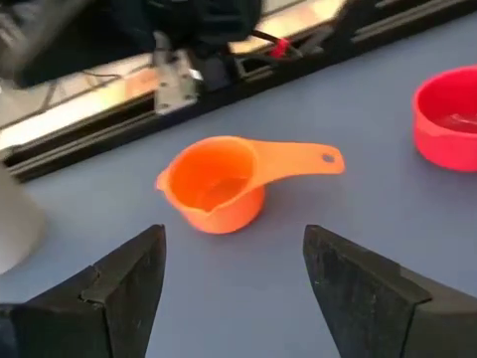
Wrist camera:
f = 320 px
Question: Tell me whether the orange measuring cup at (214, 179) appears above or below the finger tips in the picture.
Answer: Above.

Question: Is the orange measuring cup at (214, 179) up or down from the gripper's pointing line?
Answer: down

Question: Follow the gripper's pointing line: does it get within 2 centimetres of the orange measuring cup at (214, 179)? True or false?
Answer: False.

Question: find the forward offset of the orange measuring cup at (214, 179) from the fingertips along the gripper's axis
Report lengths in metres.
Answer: 0.166

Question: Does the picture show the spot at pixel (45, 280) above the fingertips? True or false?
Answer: False.

